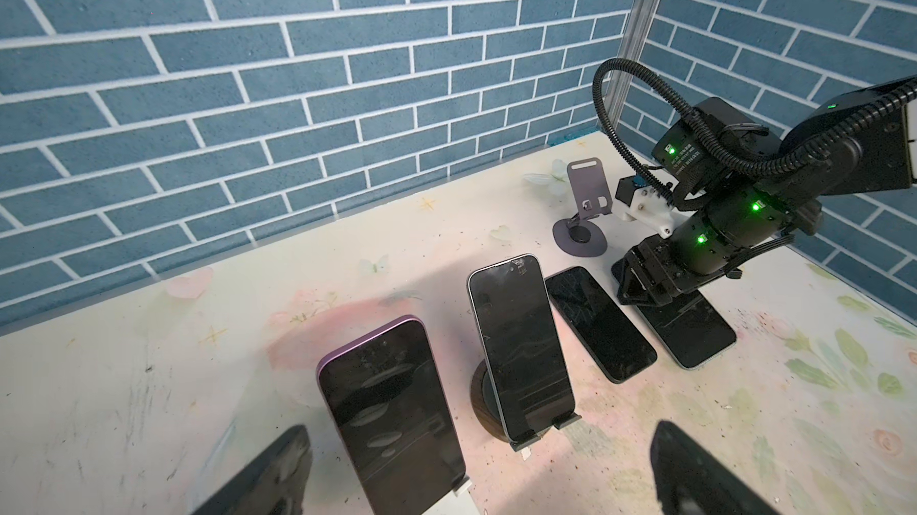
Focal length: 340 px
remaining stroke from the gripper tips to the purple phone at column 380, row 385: 9 cm.
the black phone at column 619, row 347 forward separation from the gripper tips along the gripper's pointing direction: 24 cm.
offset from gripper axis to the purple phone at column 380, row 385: 6 cm left, then 10 cm down.
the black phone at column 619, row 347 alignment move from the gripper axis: 16 cm right, then 21 cm down.
